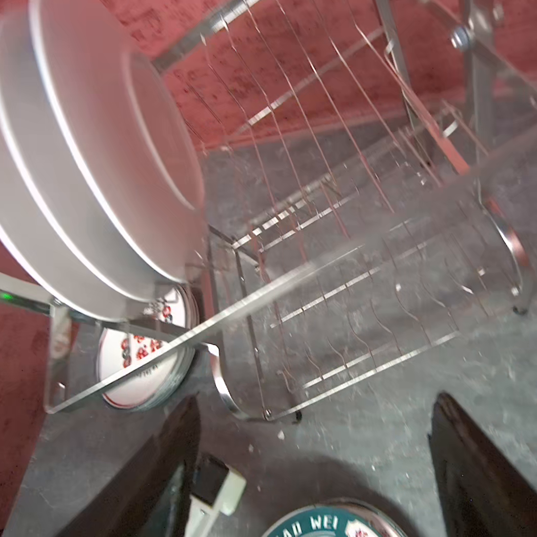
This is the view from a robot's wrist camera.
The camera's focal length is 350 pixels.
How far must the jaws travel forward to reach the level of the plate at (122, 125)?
about 11.8cm

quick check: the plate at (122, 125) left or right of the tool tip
left

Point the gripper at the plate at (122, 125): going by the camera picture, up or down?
up

